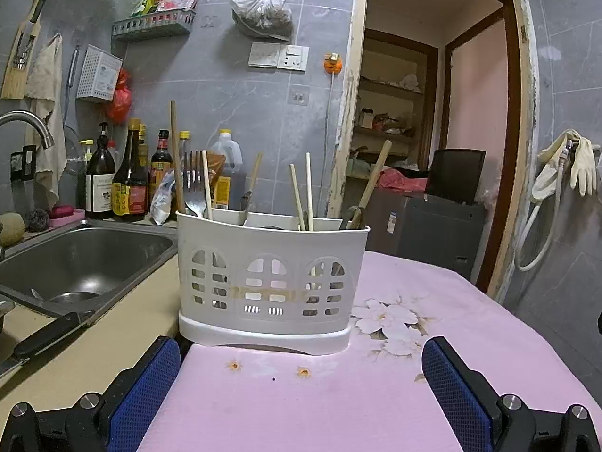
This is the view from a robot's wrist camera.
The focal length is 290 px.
8.7 inches wide hole, the white utensil holder located at (258, 286) pass or not
Write 1 for yes and 0 for no. Answer: 1
The fork — depth? Tell me briefly. Answer: 11.1 inches from the camera.
What depth would a depth sensor at the camera report for the white utensil holder located at (258, 286)? Tell me briefly. Answer: 10.1 inches, roughly.
